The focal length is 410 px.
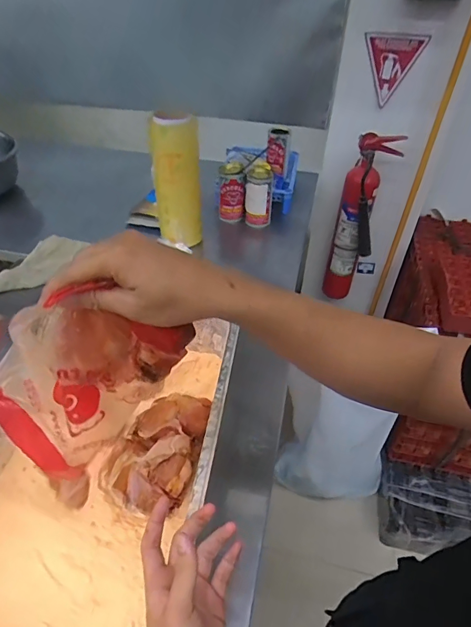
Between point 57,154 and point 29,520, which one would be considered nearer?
point 29,520

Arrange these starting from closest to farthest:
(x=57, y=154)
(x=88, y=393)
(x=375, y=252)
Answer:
(x=88, y=393) < (x=57, y=154) < (x=375, y=252)

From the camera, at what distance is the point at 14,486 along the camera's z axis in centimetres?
58.0

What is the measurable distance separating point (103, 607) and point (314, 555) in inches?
43.06

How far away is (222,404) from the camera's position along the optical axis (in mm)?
558

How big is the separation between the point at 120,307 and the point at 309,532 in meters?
1.38

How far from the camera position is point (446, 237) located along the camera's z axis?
1.66m

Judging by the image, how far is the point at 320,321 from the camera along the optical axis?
14.03 inches

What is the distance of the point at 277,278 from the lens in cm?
135.6

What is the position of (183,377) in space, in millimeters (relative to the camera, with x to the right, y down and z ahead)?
(-95, 117, 752)

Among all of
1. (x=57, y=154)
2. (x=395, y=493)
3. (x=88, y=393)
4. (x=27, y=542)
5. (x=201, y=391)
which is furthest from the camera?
(x=395, y=493)

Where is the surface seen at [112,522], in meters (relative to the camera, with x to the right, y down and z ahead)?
(-0.167, 0.283, 0.555)

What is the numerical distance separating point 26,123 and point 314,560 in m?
1.65

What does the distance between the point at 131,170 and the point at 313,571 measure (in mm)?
1374

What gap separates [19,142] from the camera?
4.117ft

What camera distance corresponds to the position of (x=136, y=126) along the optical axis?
1543 mm

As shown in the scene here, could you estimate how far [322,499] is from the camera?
1.48m

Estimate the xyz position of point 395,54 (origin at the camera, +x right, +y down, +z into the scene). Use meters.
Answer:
(0.425, -0.692, 1.094)

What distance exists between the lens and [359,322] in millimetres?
373

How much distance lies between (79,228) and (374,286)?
125.0 centimetres

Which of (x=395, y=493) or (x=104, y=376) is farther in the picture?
(x=395, y=493)

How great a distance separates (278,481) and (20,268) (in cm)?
111.3

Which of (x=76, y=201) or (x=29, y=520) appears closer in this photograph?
(x=29, y=520)
